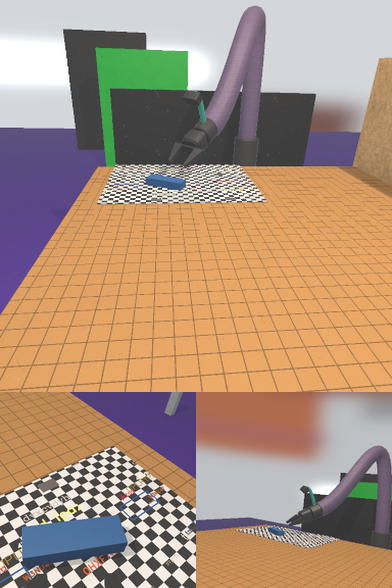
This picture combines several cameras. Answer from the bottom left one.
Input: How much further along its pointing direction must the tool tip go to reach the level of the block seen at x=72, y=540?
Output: 4.6cm
